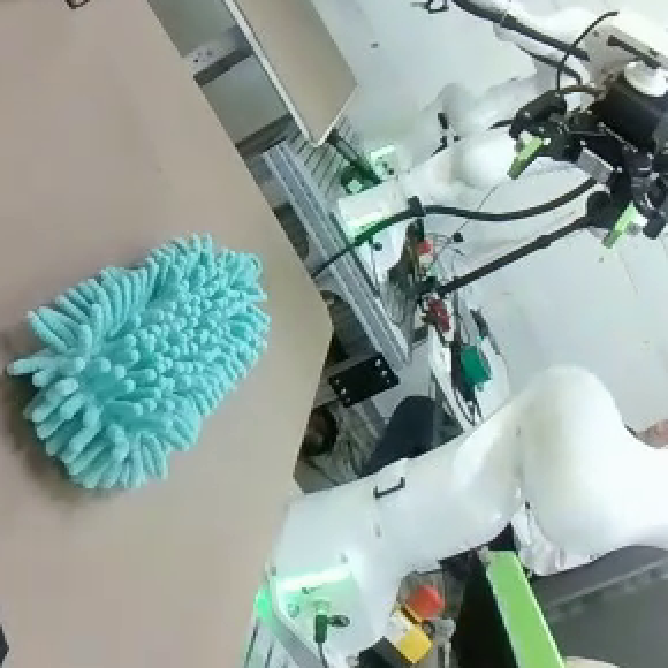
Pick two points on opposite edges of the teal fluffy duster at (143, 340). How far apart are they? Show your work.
Actual span ≈ 10.5 cm
Endpoints: (103, 272), (196, 428)
Apparent span = √((196 - 103)² + (428 - 272)²) = 182 px
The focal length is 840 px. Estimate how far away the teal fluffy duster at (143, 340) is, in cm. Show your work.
Distance = focal length × actual span / apparent span = 840 × 10.5 / 182 = 48.5 cm
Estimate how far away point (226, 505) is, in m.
0.561
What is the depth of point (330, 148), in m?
2.170
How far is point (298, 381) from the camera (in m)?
0.773
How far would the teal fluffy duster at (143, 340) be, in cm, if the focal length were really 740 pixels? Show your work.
Distance = focal length × actual span / apparent span = 740 × 10.5 / 182 = 42.7 cm
